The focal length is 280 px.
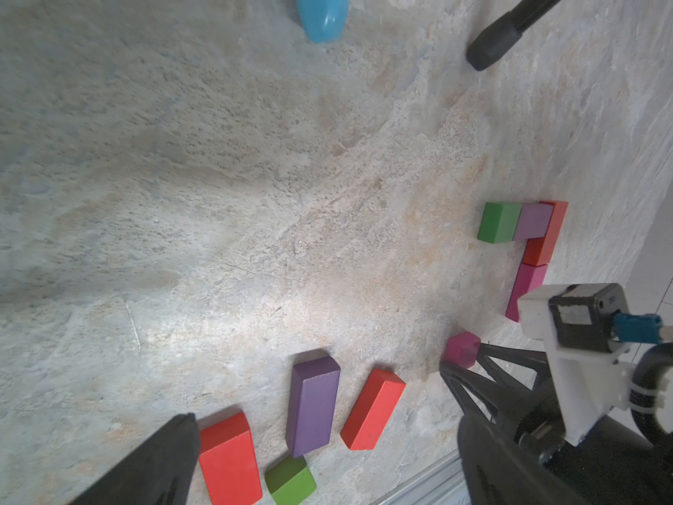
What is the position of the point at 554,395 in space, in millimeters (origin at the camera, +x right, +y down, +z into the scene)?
(153, 94, 198)

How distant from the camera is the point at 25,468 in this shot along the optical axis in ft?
0.376

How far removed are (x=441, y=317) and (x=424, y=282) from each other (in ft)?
0.161

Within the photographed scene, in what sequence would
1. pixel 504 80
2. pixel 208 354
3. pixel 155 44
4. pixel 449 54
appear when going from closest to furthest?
pixel 155 44 < pixel 208 354 < pixel 449 54 < pixel 504 80

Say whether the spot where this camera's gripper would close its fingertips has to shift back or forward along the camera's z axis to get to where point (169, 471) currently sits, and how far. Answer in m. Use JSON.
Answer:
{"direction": "back", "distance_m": 0.019}

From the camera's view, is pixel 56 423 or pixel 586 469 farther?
pixel 586 469

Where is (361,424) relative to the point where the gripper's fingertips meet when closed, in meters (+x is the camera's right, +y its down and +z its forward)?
(0.021, 0.068, 0.118)

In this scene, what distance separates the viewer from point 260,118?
0.424 ft

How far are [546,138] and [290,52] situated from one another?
0.243m

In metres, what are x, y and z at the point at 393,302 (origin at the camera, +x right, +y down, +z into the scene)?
(0.043, 0.036, 0.212)

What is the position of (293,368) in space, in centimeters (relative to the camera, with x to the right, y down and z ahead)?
(-2.7, 6.9, 17.5)

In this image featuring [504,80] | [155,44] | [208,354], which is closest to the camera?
[155,44]

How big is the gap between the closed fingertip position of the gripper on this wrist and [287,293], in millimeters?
79

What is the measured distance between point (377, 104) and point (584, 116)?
252mm

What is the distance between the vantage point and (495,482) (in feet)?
0.231

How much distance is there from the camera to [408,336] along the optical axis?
0.233 meters

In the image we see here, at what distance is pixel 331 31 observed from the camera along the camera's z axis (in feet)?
0.380

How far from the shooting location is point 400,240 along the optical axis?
198 millimetres

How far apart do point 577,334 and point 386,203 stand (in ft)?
0.439

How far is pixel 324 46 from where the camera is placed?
136 millimetres

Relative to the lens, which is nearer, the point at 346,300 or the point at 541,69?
the point at 346,300

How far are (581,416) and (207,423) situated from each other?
0.754ft

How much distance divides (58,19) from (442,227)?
217 millimetres

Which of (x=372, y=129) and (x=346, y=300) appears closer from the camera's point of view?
(x=372, y=129)

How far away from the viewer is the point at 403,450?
282mm

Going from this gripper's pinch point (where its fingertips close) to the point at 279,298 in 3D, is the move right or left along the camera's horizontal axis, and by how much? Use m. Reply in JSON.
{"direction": "left", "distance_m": 0.030}

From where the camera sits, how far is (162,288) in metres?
0.126
